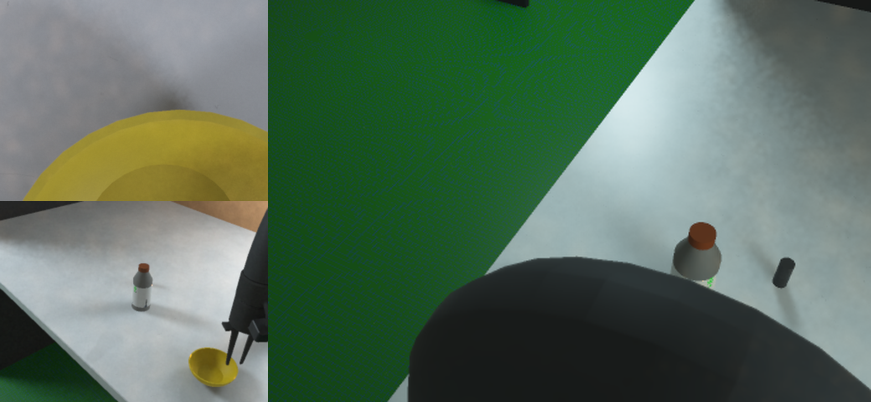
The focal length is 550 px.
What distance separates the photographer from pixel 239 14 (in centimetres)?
19.9

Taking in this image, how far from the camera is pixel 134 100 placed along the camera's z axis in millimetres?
201

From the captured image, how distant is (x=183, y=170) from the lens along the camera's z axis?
0.666ft

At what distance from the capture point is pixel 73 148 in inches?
6.54

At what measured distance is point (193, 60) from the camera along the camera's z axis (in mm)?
201

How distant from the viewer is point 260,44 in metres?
0.202
